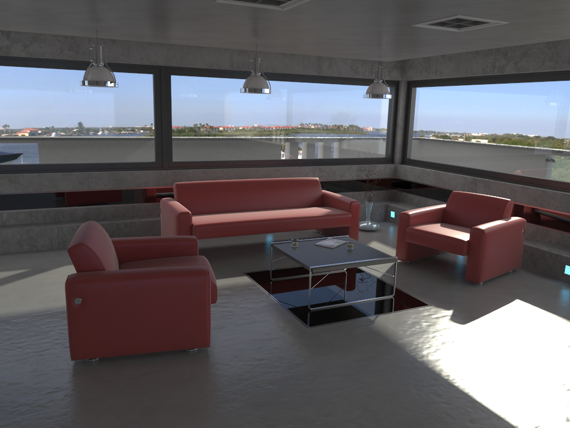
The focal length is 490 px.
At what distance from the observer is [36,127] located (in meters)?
6.61

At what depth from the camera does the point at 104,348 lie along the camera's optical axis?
3.65 meters

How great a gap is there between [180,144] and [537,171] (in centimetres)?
509

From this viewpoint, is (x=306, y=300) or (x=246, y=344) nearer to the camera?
(x=246, y=344)

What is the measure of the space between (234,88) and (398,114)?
313cm

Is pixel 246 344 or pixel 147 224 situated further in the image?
pixel 147 224

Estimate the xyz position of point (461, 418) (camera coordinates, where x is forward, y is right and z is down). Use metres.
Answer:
(3.13, 1.12, 1.29)

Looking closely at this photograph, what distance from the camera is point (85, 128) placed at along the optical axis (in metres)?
6.87

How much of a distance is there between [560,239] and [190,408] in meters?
5.19

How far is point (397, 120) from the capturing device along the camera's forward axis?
8972mm

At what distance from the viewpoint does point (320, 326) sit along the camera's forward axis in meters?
4.41

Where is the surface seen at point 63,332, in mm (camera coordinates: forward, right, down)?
(4163, -1871, 998)

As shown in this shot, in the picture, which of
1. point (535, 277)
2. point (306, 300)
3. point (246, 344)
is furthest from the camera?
point (535, 277)

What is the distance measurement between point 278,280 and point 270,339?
1500 mm

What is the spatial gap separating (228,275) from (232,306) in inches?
36.0

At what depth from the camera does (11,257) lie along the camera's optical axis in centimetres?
614

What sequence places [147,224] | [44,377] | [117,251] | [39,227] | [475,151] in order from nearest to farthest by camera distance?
[44,377], [117,251], [39,227], [147,224], [475,151]

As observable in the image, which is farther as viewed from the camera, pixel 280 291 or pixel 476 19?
pixel 280 291

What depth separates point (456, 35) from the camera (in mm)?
4820

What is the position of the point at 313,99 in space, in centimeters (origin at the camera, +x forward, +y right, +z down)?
(828, 47, -192)

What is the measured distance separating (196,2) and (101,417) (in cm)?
292

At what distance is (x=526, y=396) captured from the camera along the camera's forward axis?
339 centimetres

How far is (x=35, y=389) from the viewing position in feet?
10.9
